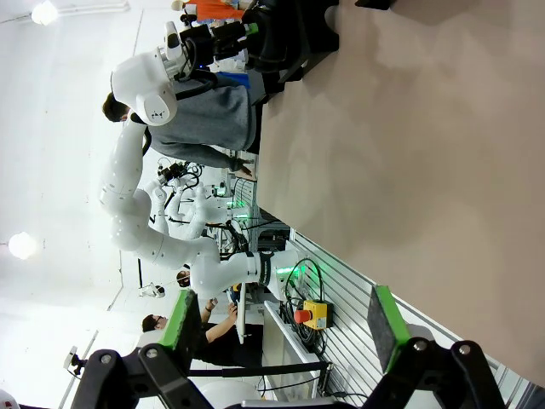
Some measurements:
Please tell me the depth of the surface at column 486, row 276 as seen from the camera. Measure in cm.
23.3 cm
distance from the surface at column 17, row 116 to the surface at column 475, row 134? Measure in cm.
621.4 cm
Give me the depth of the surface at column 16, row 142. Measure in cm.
396.2 cm
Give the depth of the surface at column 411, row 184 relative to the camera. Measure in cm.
35.2 cm
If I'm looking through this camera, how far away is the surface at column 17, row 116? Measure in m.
3.927 m
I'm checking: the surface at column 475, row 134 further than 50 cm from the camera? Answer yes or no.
no
